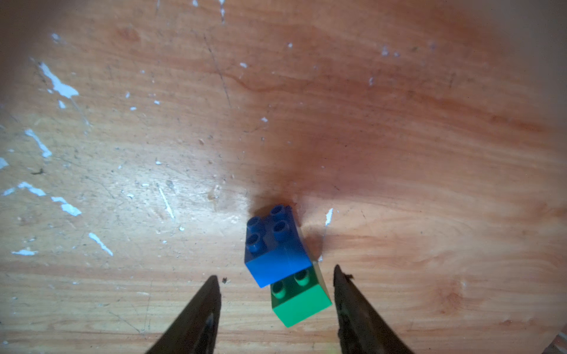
the green brick at pixel (300, 295) sideways distance from gripper ... 1.3 centimetres right
gripper approach offset of the blue brick at pixel (276, 257) ... 1.2 centimetres
end effector line-up move for the blue brick at pixel (276, 257) ... 0.1 centimetres left, then 0.4 centimetres up
forward gap from the gripper tips along the approach axis to the green brick at pixel (300, 295) ... 1.1 centimetres
gripper-frame vertical shift to the green brick at pixel (300, 295) ... 2.4 centimetres down
